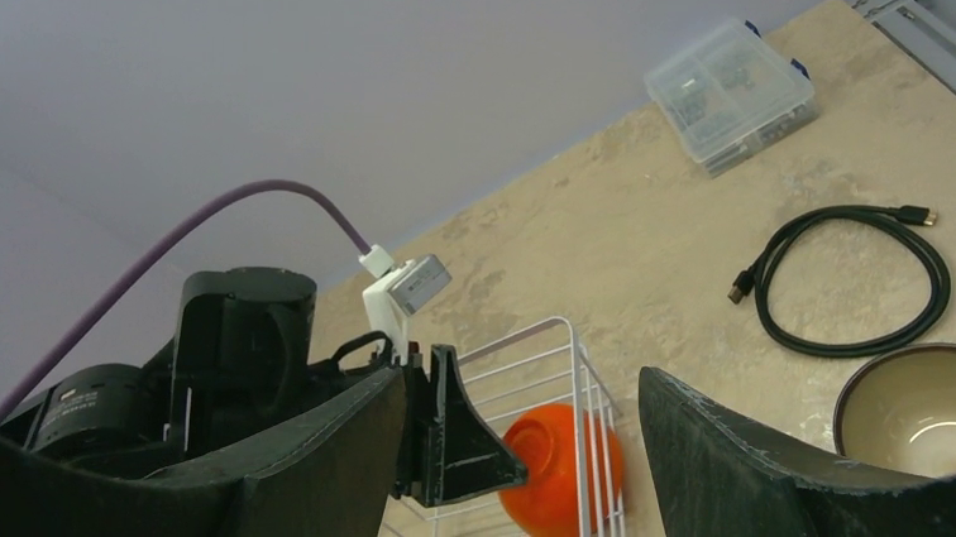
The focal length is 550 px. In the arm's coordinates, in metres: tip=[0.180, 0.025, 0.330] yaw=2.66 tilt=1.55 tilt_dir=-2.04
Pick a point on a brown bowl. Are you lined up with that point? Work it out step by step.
Brown bowl: pixel (942, 404)
Going straight down, the gripper lands: below the picture
Offset right in the picture ≈ 0.110 m
Offset up in the picture ≈ 0.089 m
Picture right, in the arm's axes = (cos(yaw), sin(yaw)) = (cos(2.66), sin(2.66)) = (-0.886, 0.463)
Picture up, in the arm's axes = (-sin(yaw), cos(yaw)) = (-0.463, -0.886)
Move = offset right × picture right + offset up × picture up = 0.110 × (-0.886, 0.463) + 0.089 × (-0.463, -0.886) = (-0.139, -0.028) m
Target = tip + move = (0.180, 0.025) + (-0.139, -0.028) = (0.041, -0.003) m
Length of the move = √((-0.139)² + (-0.028)²) = 0.142 m
Lined up (within 0.02 m)? 0.142 ≥ 0.02, so no
